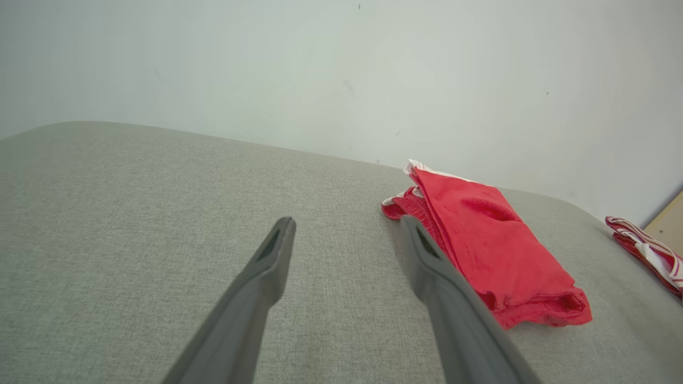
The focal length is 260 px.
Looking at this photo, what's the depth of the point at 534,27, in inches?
23 inches
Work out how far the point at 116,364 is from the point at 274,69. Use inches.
22 inches
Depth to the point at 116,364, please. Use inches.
5 inches
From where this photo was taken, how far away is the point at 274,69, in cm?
58 centimetres
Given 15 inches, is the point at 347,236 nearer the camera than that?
Yes
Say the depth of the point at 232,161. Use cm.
33 centimetres
